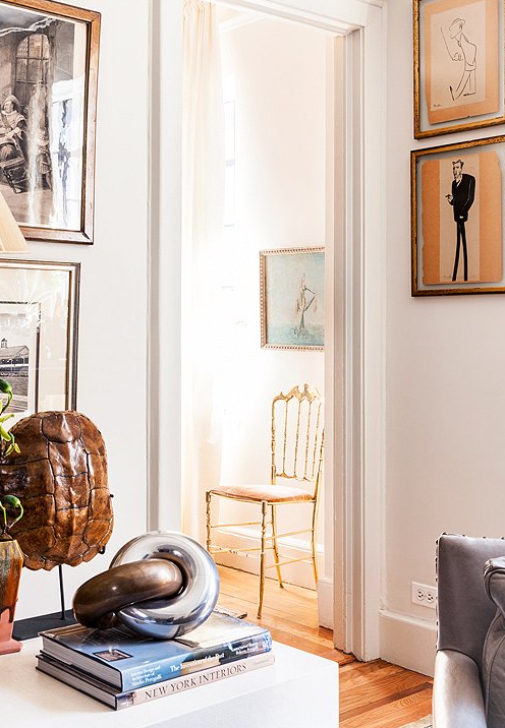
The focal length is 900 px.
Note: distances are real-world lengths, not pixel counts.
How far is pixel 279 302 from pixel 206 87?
4.00 ft

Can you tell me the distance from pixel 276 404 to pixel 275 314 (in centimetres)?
46

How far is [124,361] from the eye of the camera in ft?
8.86

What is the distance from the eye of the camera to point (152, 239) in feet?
9.02

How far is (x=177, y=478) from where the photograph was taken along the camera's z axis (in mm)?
2774

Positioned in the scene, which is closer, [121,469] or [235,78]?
[121,469]

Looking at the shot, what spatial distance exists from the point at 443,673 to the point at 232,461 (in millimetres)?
3242

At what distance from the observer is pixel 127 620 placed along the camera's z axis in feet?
4.53

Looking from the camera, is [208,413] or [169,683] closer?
[169,683]

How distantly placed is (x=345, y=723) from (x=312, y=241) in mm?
2365

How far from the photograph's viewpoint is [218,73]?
15.7 ft

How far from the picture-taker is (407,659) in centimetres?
334

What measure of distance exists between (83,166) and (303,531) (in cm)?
224

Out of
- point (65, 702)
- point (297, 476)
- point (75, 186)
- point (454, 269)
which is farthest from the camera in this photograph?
point (297, 476)

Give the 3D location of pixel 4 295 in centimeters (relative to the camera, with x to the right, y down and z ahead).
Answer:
(-67, -19, 245)

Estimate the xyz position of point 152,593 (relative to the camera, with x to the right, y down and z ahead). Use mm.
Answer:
(-154, 353, 1386)

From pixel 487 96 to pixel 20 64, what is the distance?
62.0 inches

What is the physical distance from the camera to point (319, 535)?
14.6ft

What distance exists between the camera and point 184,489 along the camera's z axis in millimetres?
4860

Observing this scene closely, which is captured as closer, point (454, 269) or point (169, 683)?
point (169, 683)

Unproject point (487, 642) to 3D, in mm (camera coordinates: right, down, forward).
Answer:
(461, 547, 1773)

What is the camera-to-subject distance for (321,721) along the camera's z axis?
1.45 m

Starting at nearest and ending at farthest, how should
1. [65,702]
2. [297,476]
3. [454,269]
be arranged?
1. [65,702]
2. [454,269]
3. [297,476]
